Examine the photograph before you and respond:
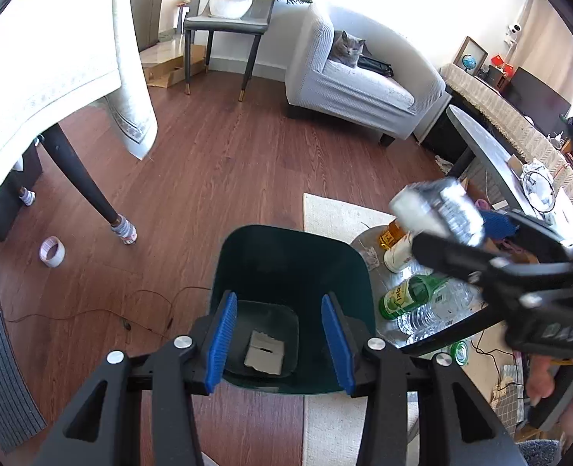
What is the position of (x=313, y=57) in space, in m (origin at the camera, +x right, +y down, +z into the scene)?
(0.117, -0.716, 0.774)

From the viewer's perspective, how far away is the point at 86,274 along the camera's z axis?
1.498 feet

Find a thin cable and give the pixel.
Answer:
(88,311)

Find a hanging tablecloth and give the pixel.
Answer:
(49, 69)

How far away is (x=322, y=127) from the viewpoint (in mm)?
1138

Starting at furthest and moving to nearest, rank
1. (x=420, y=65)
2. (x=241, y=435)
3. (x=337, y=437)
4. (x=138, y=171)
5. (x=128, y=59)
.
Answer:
(x=420, y=65), (x=138, y=171), (x=337, y=437), (x=241, y=435), (x=128, y=59)

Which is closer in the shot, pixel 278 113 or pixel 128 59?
pixel 128 59

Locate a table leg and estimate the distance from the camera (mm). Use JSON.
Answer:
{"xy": [84, 186], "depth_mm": 329}

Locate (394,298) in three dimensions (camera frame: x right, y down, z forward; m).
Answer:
(0.221, 0.133, 0.439)

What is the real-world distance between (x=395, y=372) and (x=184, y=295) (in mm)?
547

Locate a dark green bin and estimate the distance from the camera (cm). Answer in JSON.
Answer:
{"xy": [289, 234], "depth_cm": 35.4}

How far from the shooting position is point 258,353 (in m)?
0.454

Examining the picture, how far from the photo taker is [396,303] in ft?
1.423

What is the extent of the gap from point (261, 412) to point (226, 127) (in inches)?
40.22

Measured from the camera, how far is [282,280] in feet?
1.572

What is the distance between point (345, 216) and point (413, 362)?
75.8cm

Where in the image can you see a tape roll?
[52,252]

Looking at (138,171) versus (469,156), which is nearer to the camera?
(469,156)

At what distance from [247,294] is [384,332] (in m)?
0.321

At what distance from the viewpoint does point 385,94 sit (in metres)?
0.894

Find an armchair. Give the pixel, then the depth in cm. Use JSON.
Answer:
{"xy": [363, 85], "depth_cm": 86.7}

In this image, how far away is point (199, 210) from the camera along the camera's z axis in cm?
66.6

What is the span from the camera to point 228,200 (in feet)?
2.345
